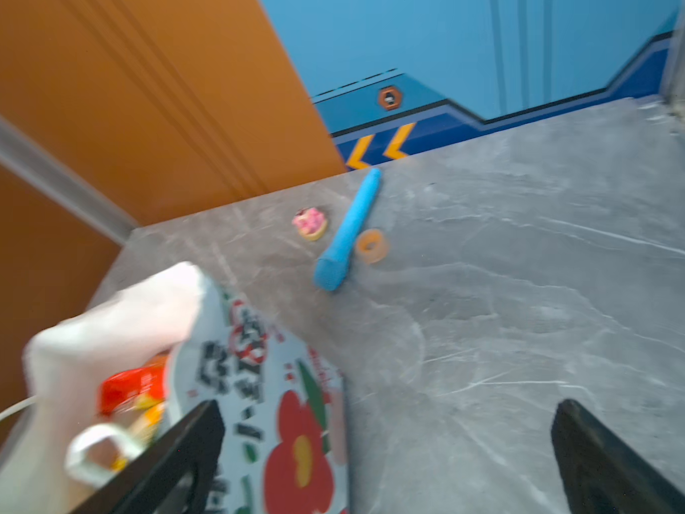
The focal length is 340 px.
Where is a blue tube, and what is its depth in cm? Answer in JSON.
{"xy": [335, 257], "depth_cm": 50.9}
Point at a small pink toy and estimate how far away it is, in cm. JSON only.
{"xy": [309, 220], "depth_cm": 59.4}
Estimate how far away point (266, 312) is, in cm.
54.4
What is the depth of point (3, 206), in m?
0.662
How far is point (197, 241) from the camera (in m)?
0.725
